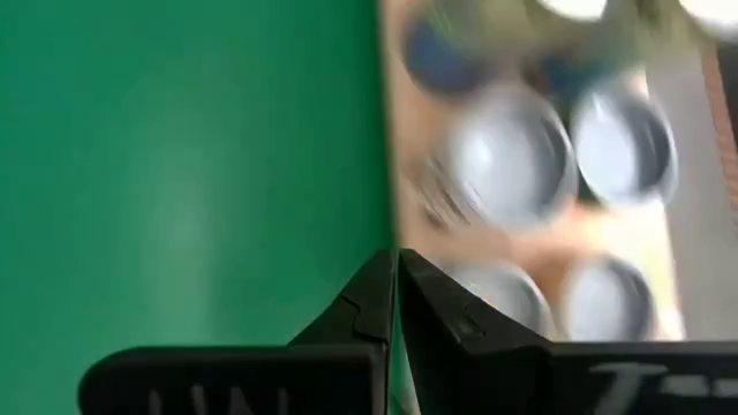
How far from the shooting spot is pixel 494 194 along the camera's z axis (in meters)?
0.171

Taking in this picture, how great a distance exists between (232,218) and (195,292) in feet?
0.159

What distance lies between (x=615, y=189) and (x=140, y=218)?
259mm

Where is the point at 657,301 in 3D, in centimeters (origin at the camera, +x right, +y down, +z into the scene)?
(19.9, 6.4, 25.6)

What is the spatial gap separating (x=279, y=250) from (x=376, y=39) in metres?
0.160

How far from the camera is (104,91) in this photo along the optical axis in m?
0.220

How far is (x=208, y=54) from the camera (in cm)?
23.6

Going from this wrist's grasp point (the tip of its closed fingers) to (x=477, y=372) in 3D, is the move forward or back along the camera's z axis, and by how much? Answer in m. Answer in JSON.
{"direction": "back", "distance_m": 0.055}

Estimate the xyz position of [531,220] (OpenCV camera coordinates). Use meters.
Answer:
(0.073, 0.006, 0.169)

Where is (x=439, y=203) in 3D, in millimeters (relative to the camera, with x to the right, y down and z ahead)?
(36, -2, 186)

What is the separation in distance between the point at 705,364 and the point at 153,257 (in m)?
0.242

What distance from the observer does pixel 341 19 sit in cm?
26.1

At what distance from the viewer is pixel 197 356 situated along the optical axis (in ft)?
0.117

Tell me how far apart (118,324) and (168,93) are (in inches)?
5.44

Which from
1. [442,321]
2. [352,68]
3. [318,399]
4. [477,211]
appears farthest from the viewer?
[352,68]

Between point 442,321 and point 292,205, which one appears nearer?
point 442,321

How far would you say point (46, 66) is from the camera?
0.700 feet

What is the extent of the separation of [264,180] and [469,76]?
0.448 ft

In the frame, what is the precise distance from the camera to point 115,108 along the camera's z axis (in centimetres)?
22.1

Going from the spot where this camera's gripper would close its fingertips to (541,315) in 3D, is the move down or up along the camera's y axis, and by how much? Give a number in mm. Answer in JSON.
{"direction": "down", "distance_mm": 39}

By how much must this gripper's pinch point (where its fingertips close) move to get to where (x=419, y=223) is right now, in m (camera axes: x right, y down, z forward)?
(0.019, -0.010, 0.107)

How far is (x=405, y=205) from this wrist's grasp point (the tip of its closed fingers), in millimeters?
109

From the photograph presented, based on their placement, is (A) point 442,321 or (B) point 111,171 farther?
(B) point 111,171

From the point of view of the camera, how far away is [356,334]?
62 millimetres

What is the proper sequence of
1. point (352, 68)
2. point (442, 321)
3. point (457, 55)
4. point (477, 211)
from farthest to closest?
point (352, 68) > point (457, 55) > point (477, 211) > point (442, 321)

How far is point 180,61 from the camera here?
0.762 feet

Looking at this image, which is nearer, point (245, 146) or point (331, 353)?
point (331, 353)
